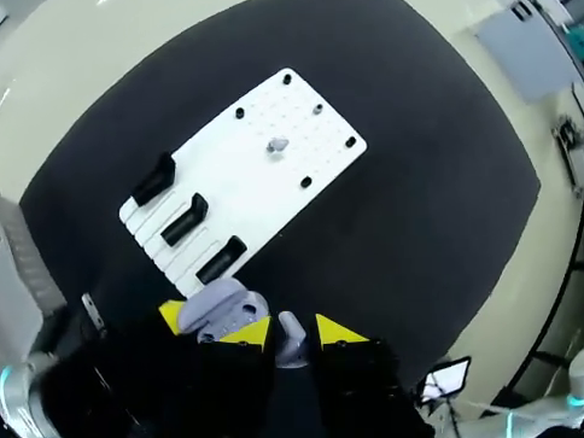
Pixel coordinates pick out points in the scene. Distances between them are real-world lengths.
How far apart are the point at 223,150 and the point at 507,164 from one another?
507mm

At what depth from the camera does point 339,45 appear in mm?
335

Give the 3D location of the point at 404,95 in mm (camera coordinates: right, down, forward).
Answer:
(175, -195, 340)

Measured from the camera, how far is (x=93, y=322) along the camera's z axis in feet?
0.437

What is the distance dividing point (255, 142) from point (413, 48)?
352mm

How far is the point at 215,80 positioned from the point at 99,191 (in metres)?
0.220

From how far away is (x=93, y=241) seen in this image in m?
0.267

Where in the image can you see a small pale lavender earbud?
(288, 345)

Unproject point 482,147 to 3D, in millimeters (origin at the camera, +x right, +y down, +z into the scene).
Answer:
(340, -133, 353)

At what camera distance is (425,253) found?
320 mm

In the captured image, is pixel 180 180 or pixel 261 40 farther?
pixel 261 40

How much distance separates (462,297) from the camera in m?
0.322

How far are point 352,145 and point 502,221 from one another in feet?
1.041

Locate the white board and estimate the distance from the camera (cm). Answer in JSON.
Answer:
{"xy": [274, 193], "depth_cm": 29.7}

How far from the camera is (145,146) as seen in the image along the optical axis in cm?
28.7

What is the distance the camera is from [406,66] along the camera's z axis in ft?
1.138

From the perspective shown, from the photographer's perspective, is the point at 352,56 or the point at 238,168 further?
the point at 352,56

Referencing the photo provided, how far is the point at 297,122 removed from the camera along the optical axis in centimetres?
30.8

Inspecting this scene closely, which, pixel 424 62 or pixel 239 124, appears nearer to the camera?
pixel 239 124
